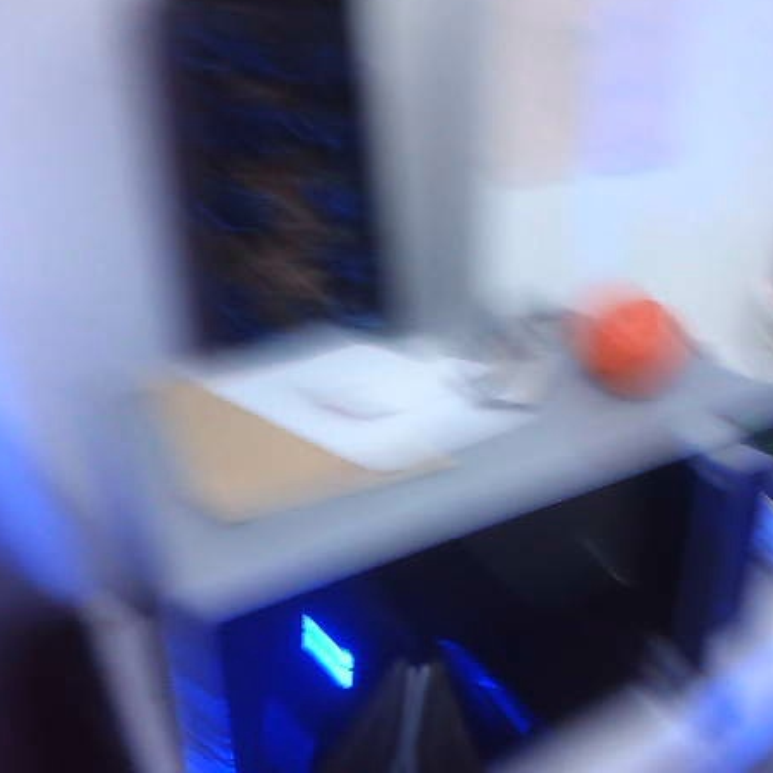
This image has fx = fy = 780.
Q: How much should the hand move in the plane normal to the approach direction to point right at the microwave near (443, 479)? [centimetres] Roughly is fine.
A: left by 2 centimetres / down by 21 centimetres
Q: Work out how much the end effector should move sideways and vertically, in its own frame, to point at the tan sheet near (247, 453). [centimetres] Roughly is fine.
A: left by 15 centimetres / down by 21 centimetres
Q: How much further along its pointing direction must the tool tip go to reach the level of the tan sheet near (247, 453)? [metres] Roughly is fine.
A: 0.34 metres
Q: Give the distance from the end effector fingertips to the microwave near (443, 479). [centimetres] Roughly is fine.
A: 38 centimetres
